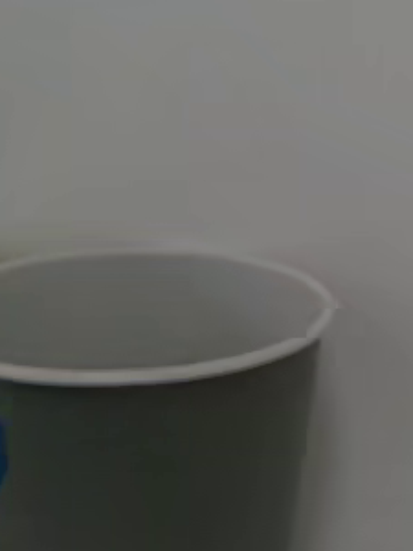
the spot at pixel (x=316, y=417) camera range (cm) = 48.0
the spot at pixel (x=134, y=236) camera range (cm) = 48.2
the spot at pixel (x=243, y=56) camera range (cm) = 42.9
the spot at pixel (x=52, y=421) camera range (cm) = 29.2
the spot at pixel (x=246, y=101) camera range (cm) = 43.6
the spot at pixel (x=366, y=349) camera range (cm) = 45.8
